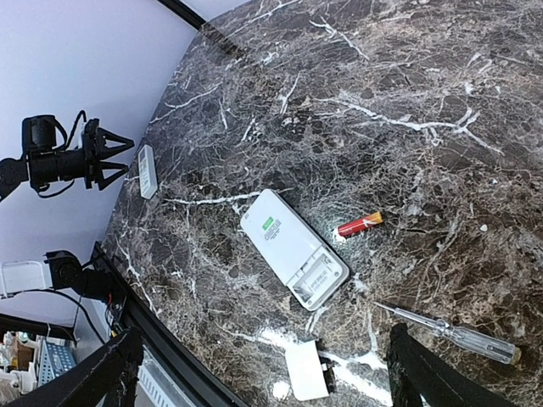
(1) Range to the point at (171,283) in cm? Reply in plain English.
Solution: 41.4 cm or so.
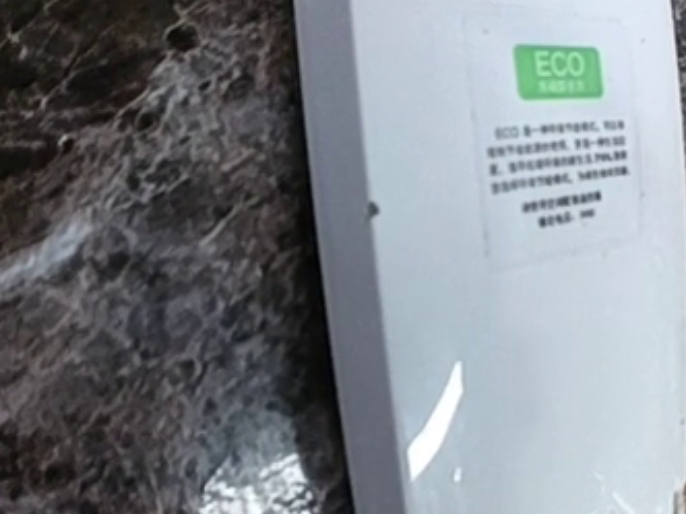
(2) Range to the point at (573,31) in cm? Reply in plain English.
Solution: 8.5 cm or so.
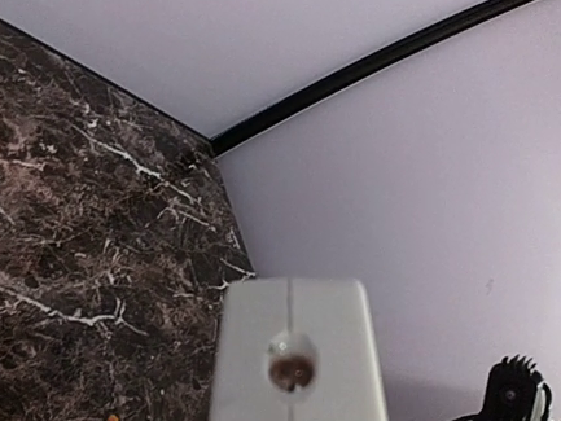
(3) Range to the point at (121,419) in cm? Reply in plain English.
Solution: 38.0 cm or so.
